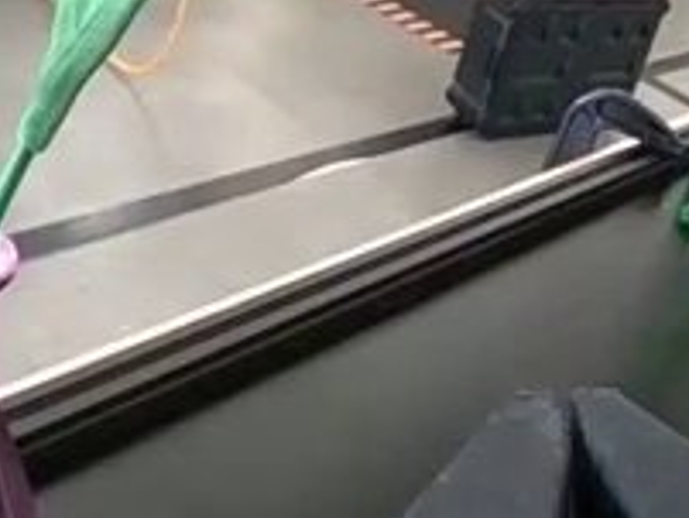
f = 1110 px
If I'm looking through this camera, how far away is the surface at (656, 1)? -> 259.1 centimetres
Depth order question: does the surface at (296, 413) come after the surface at (536, 468) going away from the camera? Reply YES or NO. -> YES
Compared with the surface at (467, 334), is the surface at (615, 409) farther from the camera? Reply YES or NO. -> NO
What is the Euclidean distance between the surface at (577, 368) and the surface at (467, 334)? -> 5.5 centimetres
I'm trying to figure out if the surface at (577, 368) or the surface at (193, 259) is closer to the camera. Which? -> The surface at (577, 368)
Please estimate how far the surface at (615, 409) lies from the surface at (656, 1). -> 267.4 centimetres
How distant is the surface at (193, 259) from the surface at (296, 413)? -> 155.2 centimetres
